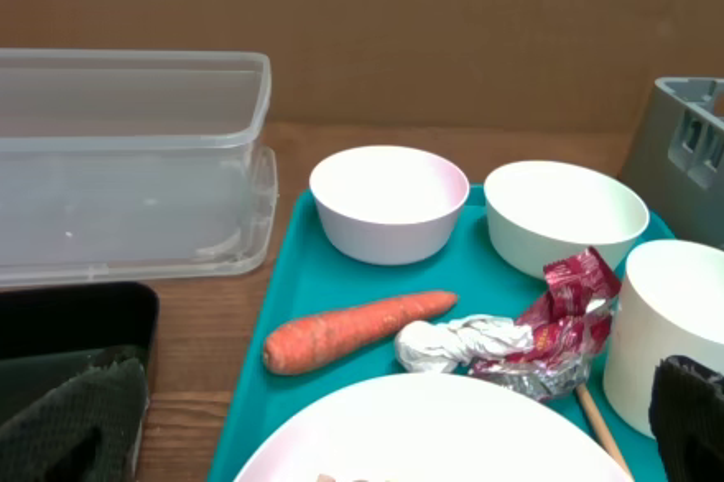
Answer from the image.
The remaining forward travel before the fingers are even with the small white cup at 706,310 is 0.16 m.
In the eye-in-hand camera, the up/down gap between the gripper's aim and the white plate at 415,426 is 0.15 m down.
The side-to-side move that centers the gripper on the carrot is 0.04 m to the left.
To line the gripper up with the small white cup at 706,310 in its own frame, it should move 0.16 m to the right and 0.11 m down.
